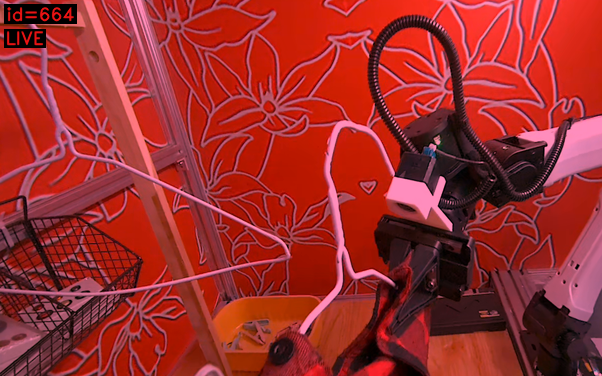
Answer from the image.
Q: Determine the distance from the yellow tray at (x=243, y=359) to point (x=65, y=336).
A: Approximately 33.2 cm
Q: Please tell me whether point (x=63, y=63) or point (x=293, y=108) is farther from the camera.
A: Point (x=293, y=108)
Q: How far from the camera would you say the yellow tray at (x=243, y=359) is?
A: Approximately 69.9 cm
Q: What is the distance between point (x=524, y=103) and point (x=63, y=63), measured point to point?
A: Approximately 85.5 cm
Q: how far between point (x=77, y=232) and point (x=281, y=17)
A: Approximately 53.1 cm
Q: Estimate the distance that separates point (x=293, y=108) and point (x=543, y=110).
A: Approximately 54.3 cm
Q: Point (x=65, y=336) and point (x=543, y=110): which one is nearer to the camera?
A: Point (x=65, y=336)
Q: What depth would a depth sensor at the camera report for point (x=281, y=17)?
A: Approximately 75.7 cm
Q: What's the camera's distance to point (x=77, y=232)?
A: Approximately 66.0 cm
